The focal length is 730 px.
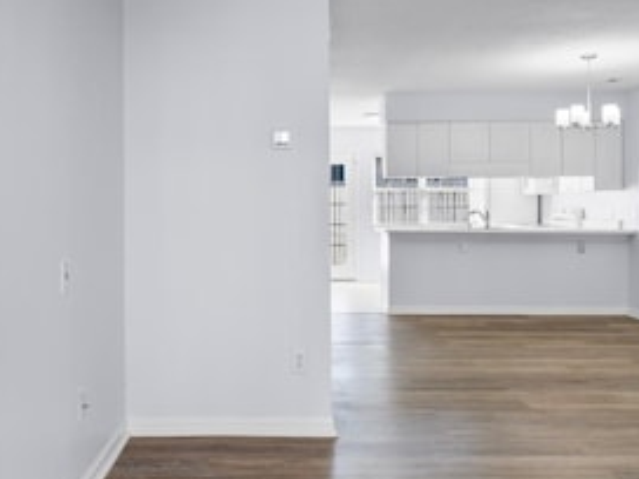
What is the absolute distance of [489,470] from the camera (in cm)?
341

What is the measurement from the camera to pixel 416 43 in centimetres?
577

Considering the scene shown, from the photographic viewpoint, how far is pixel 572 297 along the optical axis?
8.16 metres

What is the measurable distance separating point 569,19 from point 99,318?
3.80 m

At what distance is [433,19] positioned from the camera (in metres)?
5.07

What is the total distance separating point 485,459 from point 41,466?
6.78 ft

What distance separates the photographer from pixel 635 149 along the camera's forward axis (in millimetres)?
8017

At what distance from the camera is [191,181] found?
3.74m

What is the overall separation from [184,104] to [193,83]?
0.12 meters

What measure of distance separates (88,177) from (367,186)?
27.4 feet

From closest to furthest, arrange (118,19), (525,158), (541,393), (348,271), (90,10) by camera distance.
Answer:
(90,10), (118,19), (541,393), (525,158), (348,271)

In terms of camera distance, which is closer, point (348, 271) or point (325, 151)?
point (325, 151)

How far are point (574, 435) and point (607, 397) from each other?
899 mm

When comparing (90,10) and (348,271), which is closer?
(90,10)

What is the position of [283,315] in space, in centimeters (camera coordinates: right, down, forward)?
(-19, 39, 380)

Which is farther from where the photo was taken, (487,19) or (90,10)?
(487,19)

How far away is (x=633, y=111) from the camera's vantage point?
8.03 meters

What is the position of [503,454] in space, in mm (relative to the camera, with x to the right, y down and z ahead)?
(883, 1033, 3638)

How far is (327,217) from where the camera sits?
386 cm

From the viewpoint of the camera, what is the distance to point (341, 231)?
11.4 metres

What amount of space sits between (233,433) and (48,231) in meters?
1.75

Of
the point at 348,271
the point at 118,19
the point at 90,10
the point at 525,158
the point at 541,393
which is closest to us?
the point at 90,10

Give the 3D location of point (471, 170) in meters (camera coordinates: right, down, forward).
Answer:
(1.66, -0.78, 8.18)
